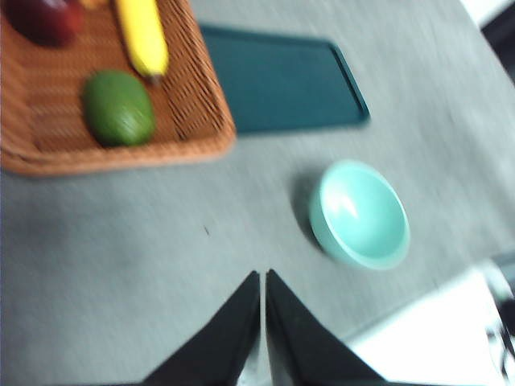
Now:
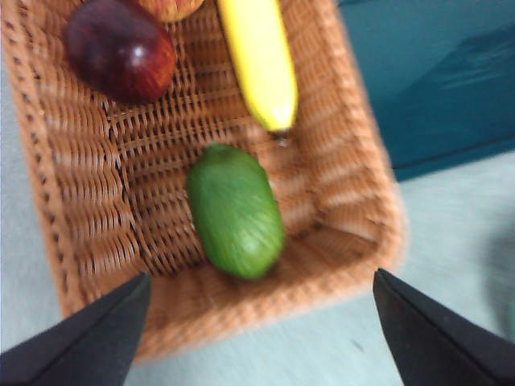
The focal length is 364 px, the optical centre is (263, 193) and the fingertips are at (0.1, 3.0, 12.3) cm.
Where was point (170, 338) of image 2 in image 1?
[63, 159]
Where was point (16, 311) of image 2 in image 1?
out of view
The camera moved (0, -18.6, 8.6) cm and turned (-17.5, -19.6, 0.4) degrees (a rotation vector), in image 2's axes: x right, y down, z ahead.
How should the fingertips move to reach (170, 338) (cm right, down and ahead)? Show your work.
Match in image 1: (63, 159)
Lens distortion: small
Without the rotation = (63, 159) rotated by (17.5, 19.6, -0.4) degrees = (196, 51)
Parallax in y = 51 - 338 = -287 px
Pixels from centre = 51 - 193 = -142 px
Depth = (focal length × move down - pixels from centre × move ahead) / parallax = (364 × (-18.6) - (-142) × 8.6) / (-287) = (-6770.4 - (-1221.2)) / (-287) = -5549.2 / (-287) = 19.3 cm
Right of the camera = (x - centre x) × depth / focal length = (170 - 263) × 19.3 / 364 = -4.9 cm
Down from the camera = (y - centre y) × depth / focal length = (338 - 193) × 19.3 / 364 = 7.7 cm
Offset = (right, down, depth) - fingertips = (-4.9, 7.7, 19.3) - (0.1, 3.0, 12.3) = (-5.0, 4.7, 7.0) cm
Between the fingers? no
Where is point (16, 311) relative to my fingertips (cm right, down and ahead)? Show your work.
Match in image 1: out of view, so can't triangulate
Estimated depth ≈ 24.3 cm
Right of the camera = (x - centre x) × depth / focal length = (16 - 263) × 24.3 / 364 = -16.5 cm
Down from the camera = (y - centre y) × depth / focal length = (311 - 193) × 24.3 / 364 = 7.9 cm
Offset = (right, down, depth) - fingertips = (-16.5, 7.9, 24.3) - (0.1, 3.0, 12.3) = (-16.6, 4.9, 12.0) cm
Between the fingers? no
